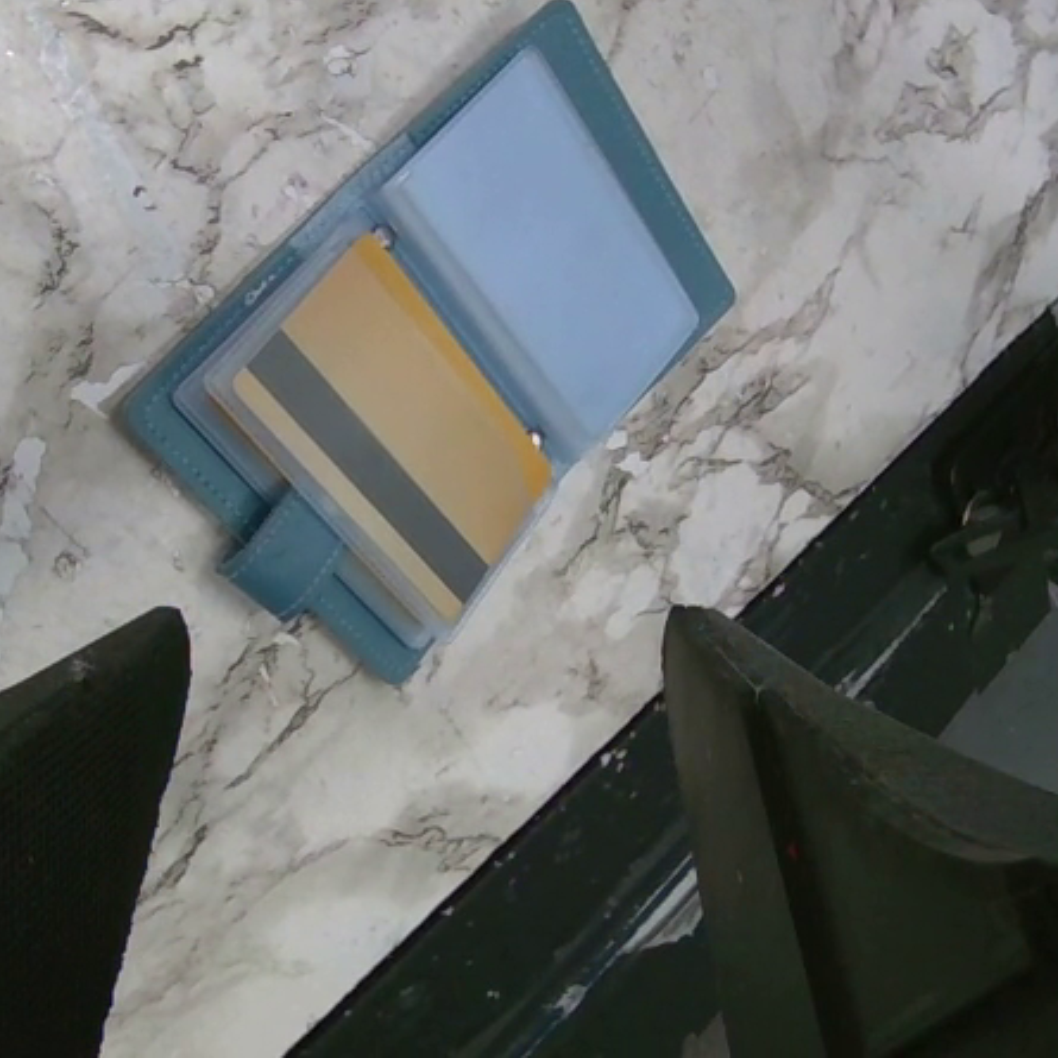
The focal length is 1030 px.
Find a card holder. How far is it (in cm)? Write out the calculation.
Location: (519, 203)
Edges: (318, 210), (571, 462)
Size in pixels = √((571 − 318)² + (462 − 210)²) = 357 px
True size ≈ 9.8 cm
Depth = focal length × true size / size in pixels = 1030 × 9.8 / 357 = 28.3 cm
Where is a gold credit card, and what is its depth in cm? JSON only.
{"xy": [364, 391], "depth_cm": 24.6}
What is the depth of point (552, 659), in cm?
31.2
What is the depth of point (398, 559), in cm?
25.5
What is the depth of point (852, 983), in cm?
8.0
